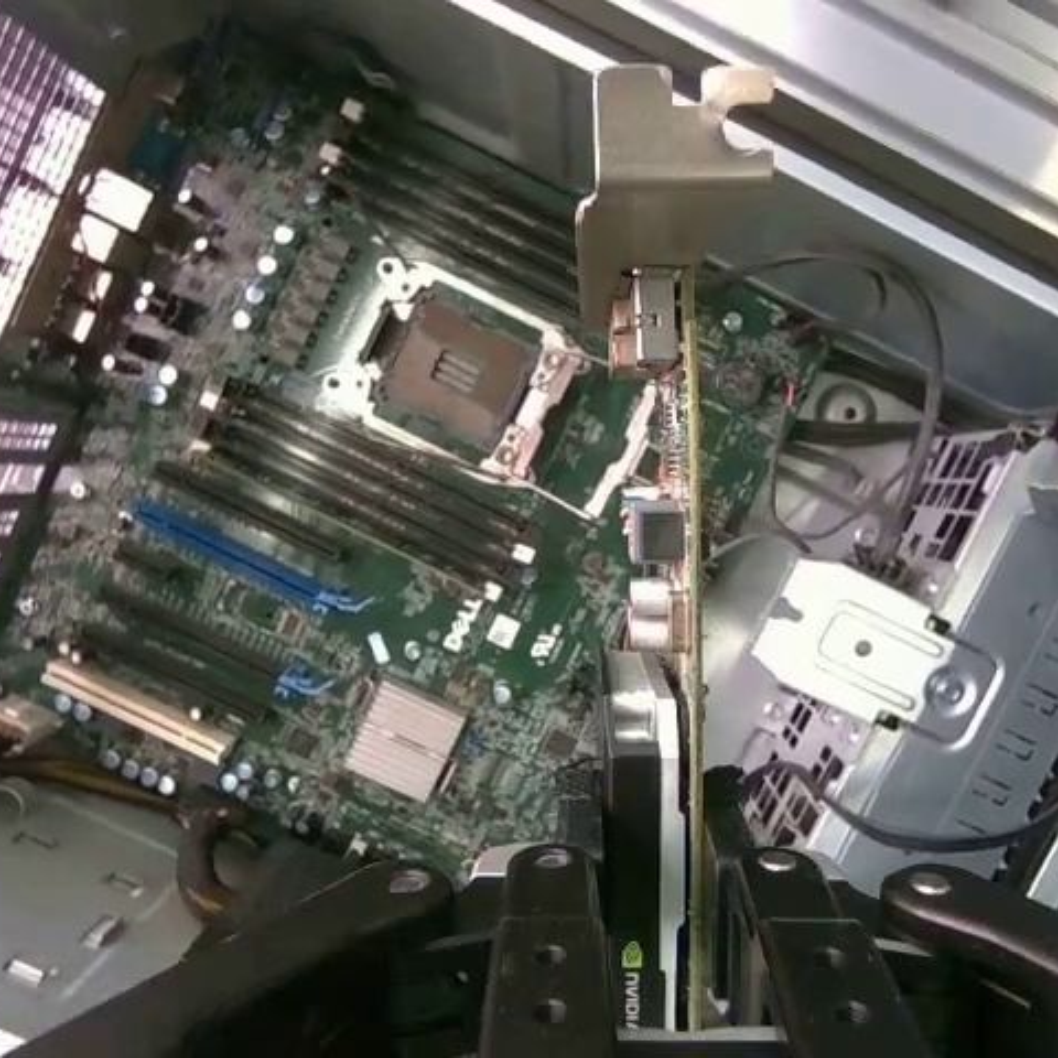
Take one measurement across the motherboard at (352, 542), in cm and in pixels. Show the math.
Real size ≈ 31.8 cm
Edges: (275, 822), (465, 141)
Apparent size = √((465 − 275)² + (822 − 141)²) = 707 px
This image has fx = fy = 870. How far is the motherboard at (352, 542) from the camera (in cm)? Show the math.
Distance = focal length × real size / apparent size = 870 × 31.8 / 707 = 39.1 cm
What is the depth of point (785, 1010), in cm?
7.7
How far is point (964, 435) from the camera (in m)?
0.366
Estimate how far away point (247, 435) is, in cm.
38.0
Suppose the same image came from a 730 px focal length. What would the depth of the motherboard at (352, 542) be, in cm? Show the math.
Distance = focal length × real size / apparent size = 730 × 31.8 / 707 = 32.8 cm
